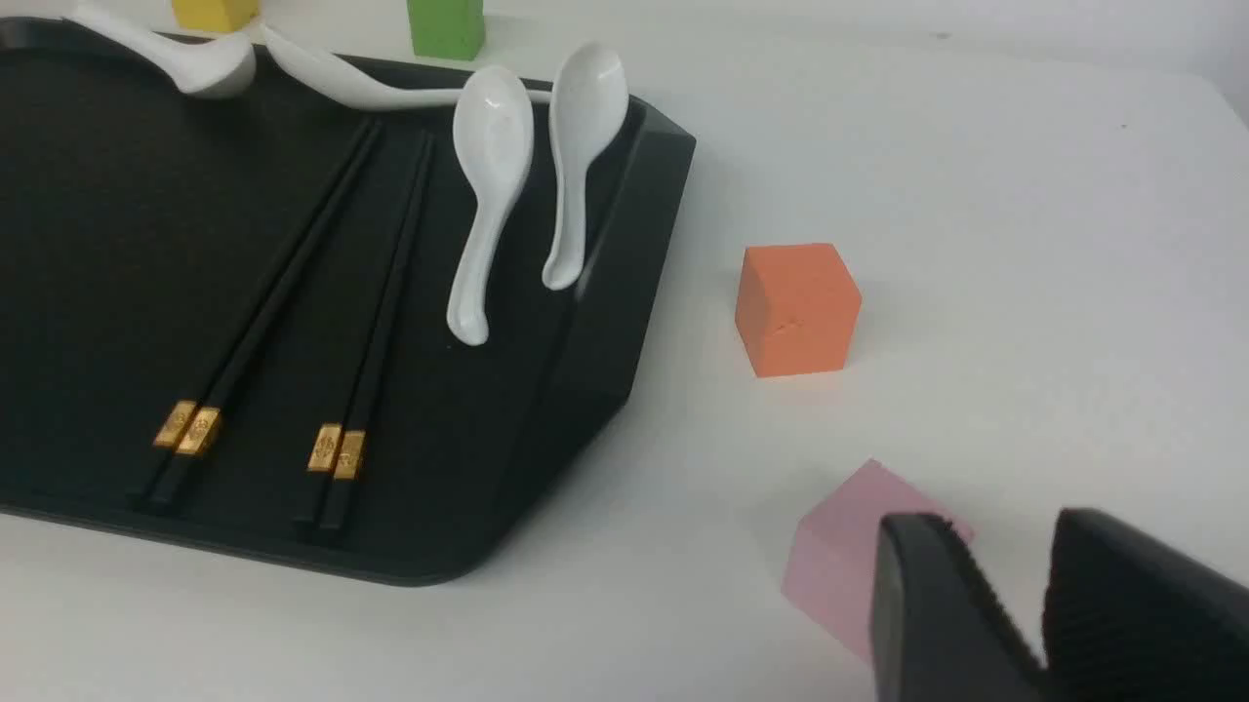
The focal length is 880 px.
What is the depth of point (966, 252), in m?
0.396
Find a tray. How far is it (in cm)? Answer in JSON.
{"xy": [98, 245], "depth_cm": 36.0}
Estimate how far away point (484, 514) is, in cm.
27.7
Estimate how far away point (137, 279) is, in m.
0.347
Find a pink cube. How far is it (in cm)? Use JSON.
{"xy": [838, 556], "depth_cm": 24.2}
